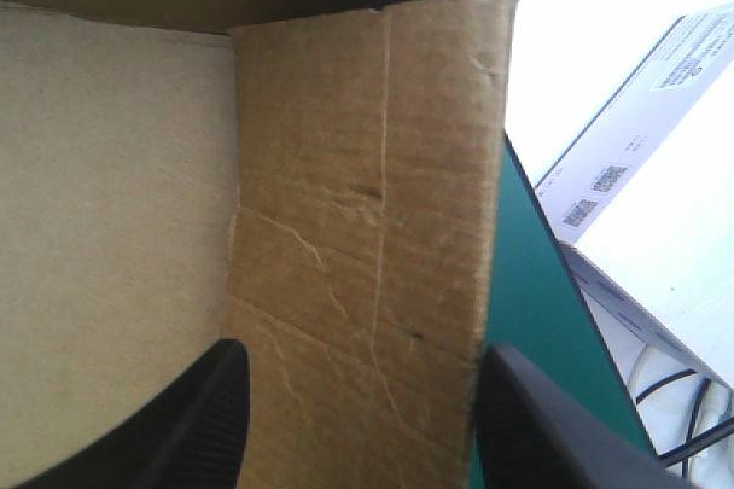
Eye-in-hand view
Which direction, left or right, aligns the end effector with the box @ (644, 194)? -> right
Distance the end effector must still advance to draw level with the box @ (644, 194) (cm)? Number only. -> 11.5
